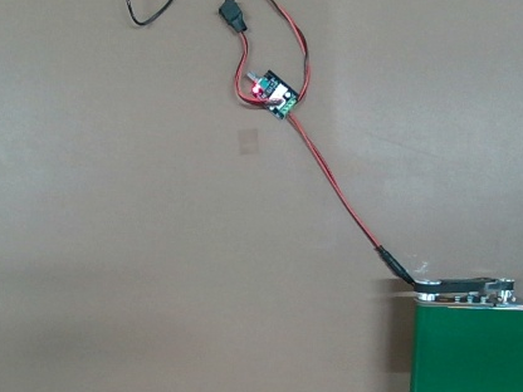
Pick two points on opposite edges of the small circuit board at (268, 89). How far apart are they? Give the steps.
Real span ≈ 5.9 cm
Edge pixels: (252, 75), (290, 108)
Span in the image = √((290 - 252)² + (108 - 75)²) = 50 px
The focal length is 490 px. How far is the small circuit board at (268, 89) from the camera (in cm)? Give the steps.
Distance = focal length · real span / span in the image = 490 · 5.9 / 50 = 57.8 cm
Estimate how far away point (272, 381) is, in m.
0.608
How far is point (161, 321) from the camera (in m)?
0.602
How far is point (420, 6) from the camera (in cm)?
55.8
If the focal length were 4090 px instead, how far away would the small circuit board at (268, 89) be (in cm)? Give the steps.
Distance = focal length · real span / span in the image = 4090 · 5.9 / 50 = 482.6 cm
